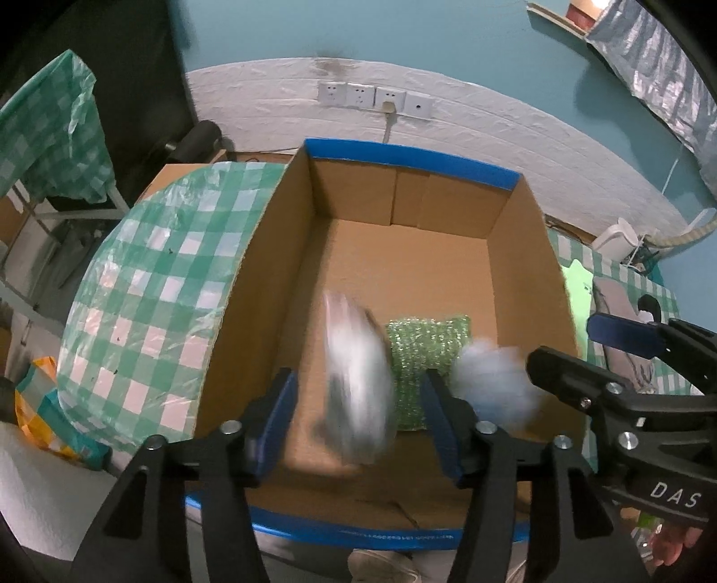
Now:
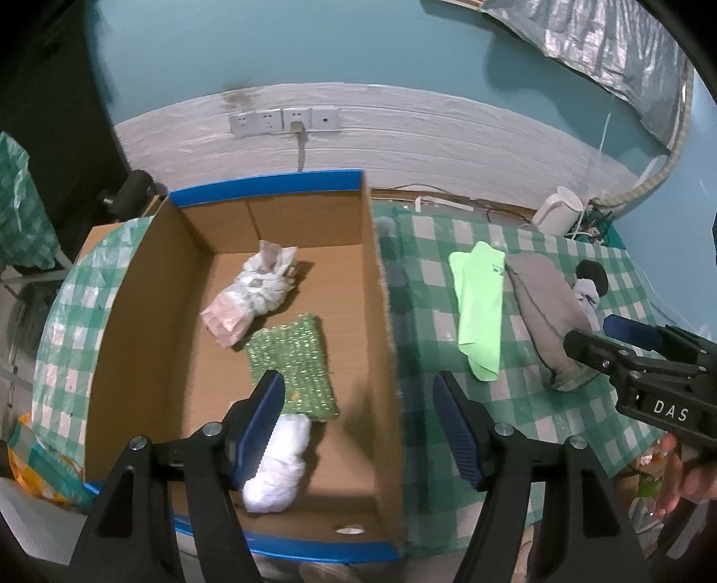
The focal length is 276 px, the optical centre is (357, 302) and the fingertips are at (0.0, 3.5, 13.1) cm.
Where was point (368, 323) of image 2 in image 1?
[508, 328]
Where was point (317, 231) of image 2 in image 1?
[447, 217]
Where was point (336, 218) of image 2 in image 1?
[473, 210]
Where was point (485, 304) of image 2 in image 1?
[579, 318]
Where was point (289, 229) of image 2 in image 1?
[420, 209]
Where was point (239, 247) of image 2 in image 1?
[363, 216]
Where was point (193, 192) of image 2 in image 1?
[335, 145]
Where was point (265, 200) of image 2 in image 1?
[418, 175]
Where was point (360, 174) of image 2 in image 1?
[516, 175]
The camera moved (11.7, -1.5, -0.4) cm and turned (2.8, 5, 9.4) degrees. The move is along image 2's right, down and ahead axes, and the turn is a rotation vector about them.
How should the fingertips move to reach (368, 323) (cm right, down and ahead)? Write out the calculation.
In image 1: (508, 328)
Lens distortion: too large to triangulate
Depth by eye ≈ 26.9 cm
Right of the camera = (x − centre x) × depth / focal length = (368 − 357) × 26.9 / 276 = 1.1 cm
Down from the camera = (y − centre y) × depth / focal length = (323 − 302) × 26.9 / 276 = 2.0 cm
Offset = (right, down, depth) − fingertips = (1.1, 2.0, 26.9) − (0.0, 3.5, 13.1) = (1.1, -1.5, 13.8) cm
Between the fingers? no
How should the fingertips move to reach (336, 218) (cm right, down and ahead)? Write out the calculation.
In image 1: (473, 210)
Lens distortion: too large to triangulate
Depth by eye ≈ 29.8 cm
Right of the camera ≈ -2.3 cm
Down from the camera ≈ -9.4 cm
Offset = (right, down, depth) − fingertips = (-2.3, -9.4, 29.8) − (0.0, 3.5, 13.1) = (-2.3, -12.9, 16.7) cm
Between the fingers? no
